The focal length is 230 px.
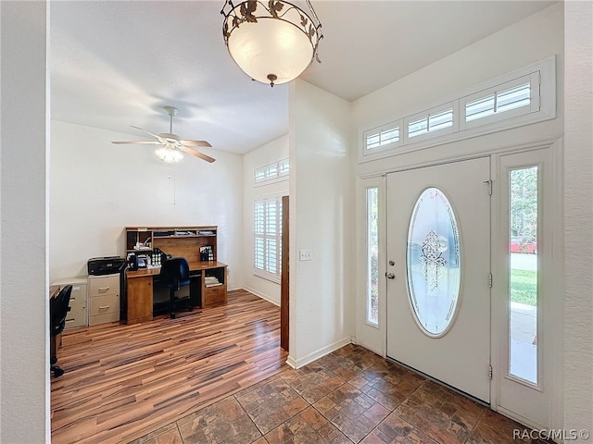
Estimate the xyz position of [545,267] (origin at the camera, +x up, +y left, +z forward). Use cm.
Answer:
(-34, -184, 172)

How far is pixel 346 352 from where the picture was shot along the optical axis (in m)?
2.84

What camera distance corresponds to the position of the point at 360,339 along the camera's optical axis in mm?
3004

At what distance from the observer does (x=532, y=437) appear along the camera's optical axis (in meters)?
1.71

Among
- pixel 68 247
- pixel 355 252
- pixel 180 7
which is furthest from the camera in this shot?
pixel 68 247

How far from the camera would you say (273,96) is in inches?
120

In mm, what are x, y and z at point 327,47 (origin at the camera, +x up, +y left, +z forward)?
(1621, -288, 2164)

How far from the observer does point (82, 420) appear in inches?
73.4

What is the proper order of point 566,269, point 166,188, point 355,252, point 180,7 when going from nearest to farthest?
point 566,269 < point 180,7 < point 355,252 < point 166,188

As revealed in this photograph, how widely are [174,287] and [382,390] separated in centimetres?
332

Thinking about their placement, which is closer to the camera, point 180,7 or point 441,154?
point 180,7

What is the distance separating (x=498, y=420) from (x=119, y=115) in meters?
5.60

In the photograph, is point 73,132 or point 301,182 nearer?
point 301,182

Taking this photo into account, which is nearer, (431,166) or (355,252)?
(431,166)

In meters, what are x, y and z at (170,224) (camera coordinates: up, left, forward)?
(-0.05, 2.55, 4.73)

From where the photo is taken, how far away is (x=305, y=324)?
2654 millimetres

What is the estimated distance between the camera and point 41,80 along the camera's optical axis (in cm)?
106

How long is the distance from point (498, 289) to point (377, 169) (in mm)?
1636

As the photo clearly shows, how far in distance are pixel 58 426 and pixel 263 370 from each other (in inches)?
64.6

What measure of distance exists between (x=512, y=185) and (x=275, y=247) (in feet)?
11.7

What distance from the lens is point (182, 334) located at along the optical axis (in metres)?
3.34

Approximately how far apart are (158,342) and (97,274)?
64.9 inches

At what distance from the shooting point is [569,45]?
1021 mm
